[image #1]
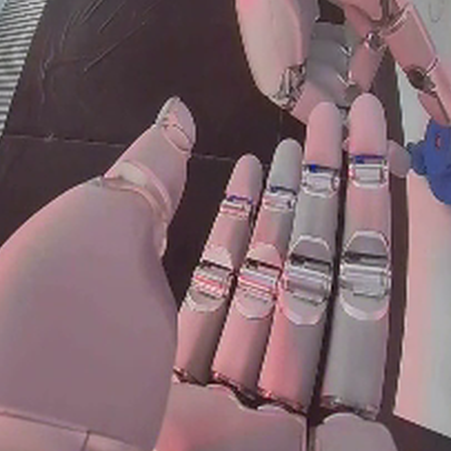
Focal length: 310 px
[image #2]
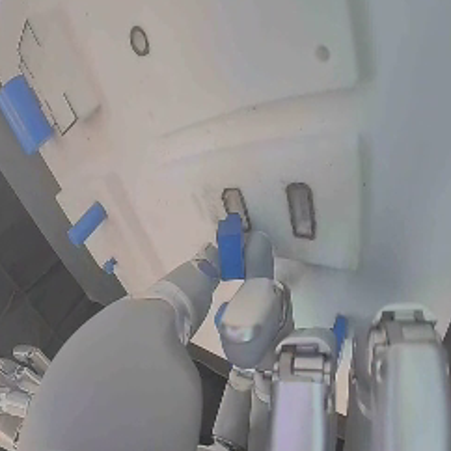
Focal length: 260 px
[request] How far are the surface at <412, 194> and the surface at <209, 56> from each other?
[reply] 9.2 cm
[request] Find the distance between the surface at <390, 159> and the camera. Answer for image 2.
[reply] 8.8 cm
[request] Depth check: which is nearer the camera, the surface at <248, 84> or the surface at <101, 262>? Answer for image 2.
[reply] the surface at <248, 84>
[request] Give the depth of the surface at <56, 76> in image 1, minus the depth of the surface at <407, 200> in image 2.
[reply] 80.6 cm
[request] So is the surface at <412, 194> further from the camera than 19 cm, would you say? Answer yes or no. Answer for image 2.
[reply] no
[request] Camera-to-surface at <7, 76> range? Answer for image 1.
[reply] 95.5 cm
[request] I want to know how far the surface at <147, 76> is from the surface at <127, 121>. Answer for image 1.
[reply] 13.2 cm
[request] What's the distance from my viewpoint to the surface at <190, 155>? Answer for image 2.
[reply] 14.1 cm
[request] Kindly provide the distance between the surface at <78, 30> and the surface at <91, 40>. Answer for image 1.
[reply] 9.9 cm
